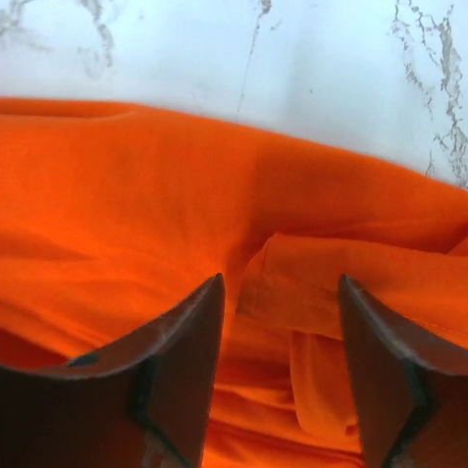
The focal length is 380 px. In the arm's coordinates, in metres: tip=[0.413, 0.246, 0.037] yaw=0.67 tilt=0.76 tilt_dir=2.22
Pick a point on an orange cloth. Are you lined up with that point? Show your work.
Orange cloth: at (111, 205)
Going straight down, the gripper lands at: (279, 287)
Error right in the image ≈ -0.064 m
Error up in the image ≈ 0.032 m
Image right, in the arm's axes = (cos(yaw), sin(yaw)) = (cos(0.67), sin(0.67)) = (0.784, 0.621)
Image up, in the arm's axes = (-sin(yaw), cos(yaw)) = (-0.621, 0.784)
Move = error right × image right + error up × image up = -0.064 × (0.784, 0.621) + 0.032 × (-0.621, 0.784) = (-0.070, -0.015) m
Target = tip + move = (0.413, 0.246) + (-0.070, -0.015) = (0.343, 0.231) m
Distance to move = √((-0.070)² + (-0.015)²) = 0.072 m
Lined up (within 0.02 m)? 0.072 ≥ 0.02, so no
